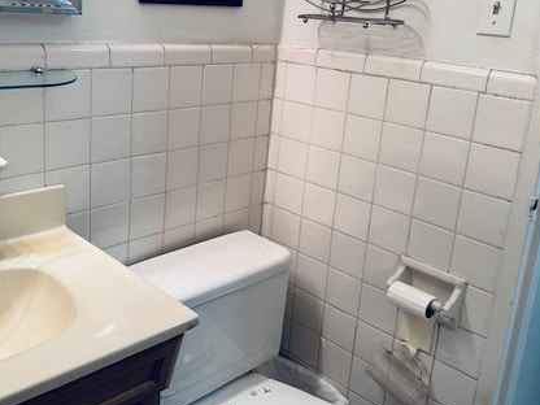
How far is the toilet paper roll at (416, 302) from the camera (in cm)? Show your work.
Edge pixels: (387, 288), (438, 312)
Actual size ≈ 13.4 cm
Size in pixels = √((438 - 387)² + (312 - 288)²) = 56 px
Focal length ≈ 580 px
Depth = focal length · actual size / size in pixels = 580 · 13.4 / 56 = 138.8 cm
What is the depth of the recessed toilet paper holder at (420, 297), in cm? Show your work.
Edge pixels: (387, 280), (461, 309)
Actual size ≈ 19.4 cm
Size in pixels = √((461 - 387)² + (309 - 280)²) = 79 px
Depth = focal length · actual size / size in pixels = 580 · 19.4 / 79 = 142.4 cm
